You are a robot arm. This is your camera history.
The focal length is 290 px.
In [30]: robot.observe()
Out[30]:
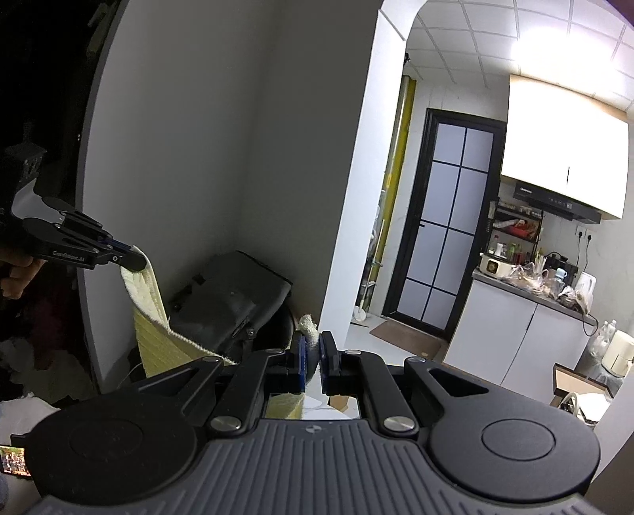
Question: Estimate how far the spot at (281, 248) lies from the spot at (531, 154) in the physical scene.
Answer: 1733 millimetres

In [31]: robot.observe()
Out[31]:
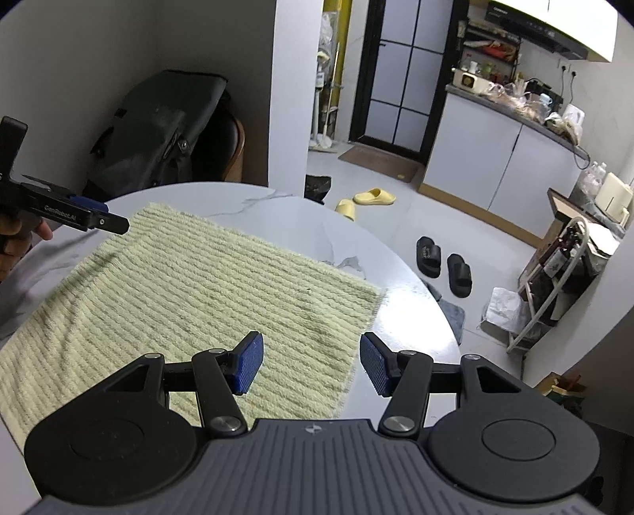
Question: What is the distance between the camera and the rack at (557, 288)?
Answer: 809 millimetres

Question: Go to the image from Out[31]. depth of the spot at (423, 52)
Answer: 1659 millimetres

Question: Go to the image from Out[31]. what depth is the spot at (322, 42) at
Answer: 1691 millimetres

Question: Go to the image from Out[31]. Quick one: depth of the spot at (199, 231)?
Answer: 333 millimetres

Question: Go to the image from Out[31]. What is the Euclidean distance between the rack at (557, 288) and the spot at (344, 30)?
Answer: 2257 millimetres

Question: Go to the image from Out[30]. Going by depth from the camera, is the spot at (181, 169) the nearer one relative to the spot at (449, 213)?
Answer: yes

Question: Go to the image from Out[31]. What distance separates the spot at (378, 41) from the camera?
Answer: 1744 millimetres

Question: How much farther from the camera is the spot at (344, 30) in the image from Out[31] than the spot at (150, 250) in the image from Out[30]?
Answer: 843 millimetres

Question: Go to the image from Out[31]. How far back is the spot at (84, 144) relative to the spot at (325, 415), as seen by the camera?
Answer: 418 millimetres

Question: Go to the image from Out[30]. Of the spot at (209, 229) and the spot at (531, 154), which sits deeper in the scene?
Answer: the spot at (531, 154)

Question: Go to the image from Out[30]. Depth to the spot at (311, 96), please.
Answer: 853 millimetres

